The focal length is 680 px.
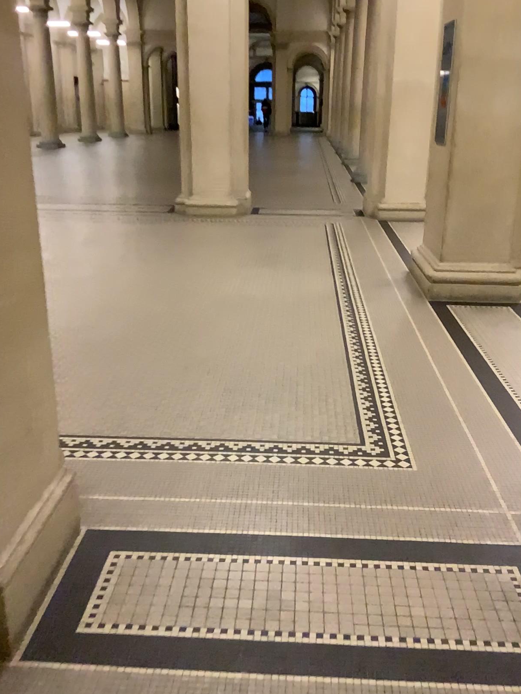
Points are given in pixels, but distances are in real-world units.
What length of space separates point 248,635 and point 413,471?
1162mm

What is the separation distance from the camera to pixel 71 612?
2088mm

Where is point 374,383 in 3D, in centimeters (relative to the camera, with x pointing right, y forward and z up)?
(63, 376, -20)

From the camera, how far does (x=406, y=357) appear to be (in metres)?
4.11

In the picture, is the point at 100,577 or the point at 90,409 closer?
the point at 100,577

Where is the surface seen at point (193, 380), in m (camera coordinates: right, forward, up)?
(-0.37, 3.80, -0.19)

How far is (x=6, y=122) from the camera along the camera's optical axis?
181 cm

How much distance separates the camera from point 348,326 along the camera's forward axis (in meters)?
4.65

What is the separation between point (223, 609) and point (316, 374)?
1.93 metres

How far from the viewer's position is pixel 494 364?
4048 millimetres

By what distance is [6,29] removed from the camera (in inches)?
70.1

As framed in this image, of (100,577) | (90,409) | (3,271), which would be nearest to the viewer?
(3,271)

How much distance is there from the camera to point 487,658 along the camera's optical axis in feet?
6.29

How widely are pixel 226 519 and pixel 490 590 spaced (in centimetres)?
94

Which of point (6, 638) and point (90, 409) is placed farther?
point (90, 409)

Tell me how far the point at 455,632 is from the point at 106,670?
99 cm

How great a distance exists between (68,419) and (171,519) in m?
1.02

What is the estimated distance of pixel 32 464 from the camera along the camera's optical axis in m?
2.14

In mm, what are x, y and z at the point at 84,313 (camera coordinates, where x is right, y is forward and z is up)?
(-1258, 4900, 243)

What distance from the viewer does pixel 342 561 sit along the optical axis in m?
2.33

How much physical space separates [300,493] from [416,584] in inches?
25.4

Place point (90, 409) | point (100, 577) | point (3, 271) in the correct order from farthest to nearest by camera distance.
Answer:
1. point (90, 409)
2. point (100, 577)
3. point (3, 271)
